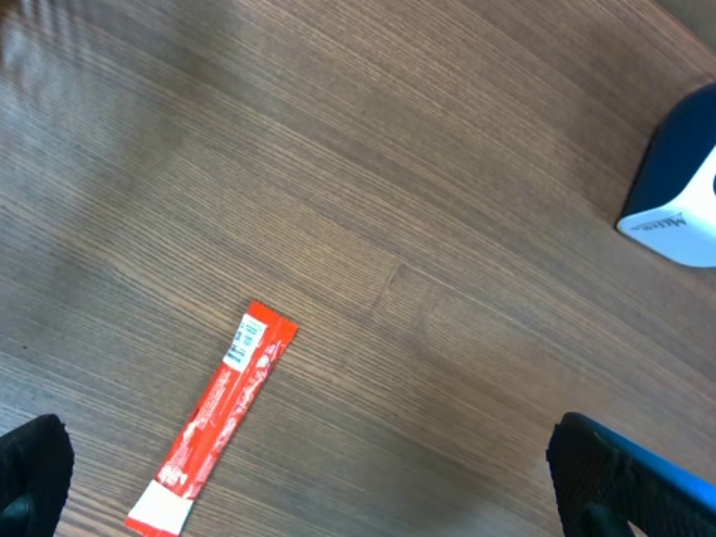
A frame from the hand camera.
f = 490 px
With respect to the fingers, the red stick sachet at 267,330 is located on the left.
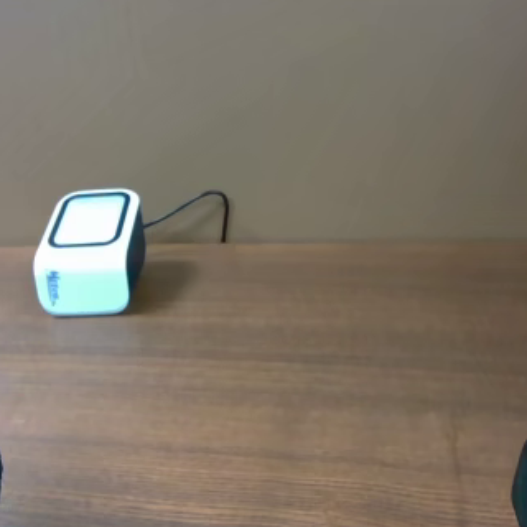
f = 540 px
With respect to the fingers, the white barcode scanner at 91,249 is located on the left.
